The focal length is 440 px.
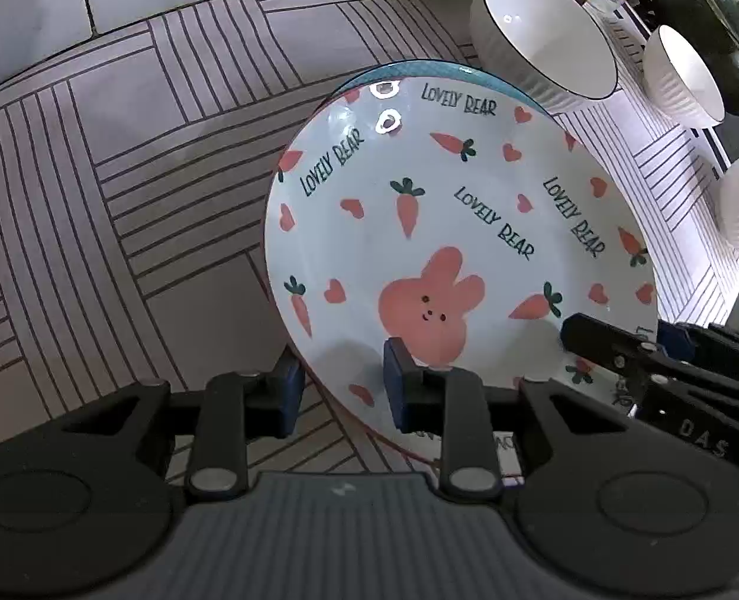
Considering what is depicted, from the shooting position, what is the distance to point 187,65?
0.22 m

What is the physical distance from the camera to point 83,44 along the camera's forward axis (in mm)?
199

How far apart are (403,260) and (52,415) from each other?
0.18 m

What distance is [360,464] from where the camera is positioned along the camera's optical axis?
0.22 m

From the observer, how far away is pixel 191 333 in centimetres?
20.2

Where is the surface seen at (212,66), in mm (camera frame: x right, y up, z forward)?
(-91, 137, 223)

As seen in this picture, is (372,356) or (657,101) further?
(657,101)

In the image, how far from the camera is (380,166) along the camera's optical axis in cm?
18.9

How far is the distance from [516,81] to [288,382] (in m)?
0.24

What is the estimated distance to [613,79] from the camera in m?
0.26

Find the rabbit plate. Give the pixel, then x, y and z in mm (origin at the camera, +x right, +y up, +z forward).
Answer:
(454,214), at (39, 39, 200)

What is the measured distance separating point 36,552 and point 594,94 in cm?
35.0

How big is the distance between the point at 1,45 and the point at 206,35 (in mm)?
132

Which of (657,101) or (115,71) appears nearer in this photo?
(115,71)

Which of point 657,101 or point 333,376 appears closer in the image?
point 333,376

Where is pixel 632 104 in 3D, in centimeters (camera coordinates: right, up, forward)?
(26.5, 18.5, 35.2)

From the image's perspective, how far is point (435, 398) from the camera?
0.10m

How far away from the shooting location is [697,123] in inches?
13.14
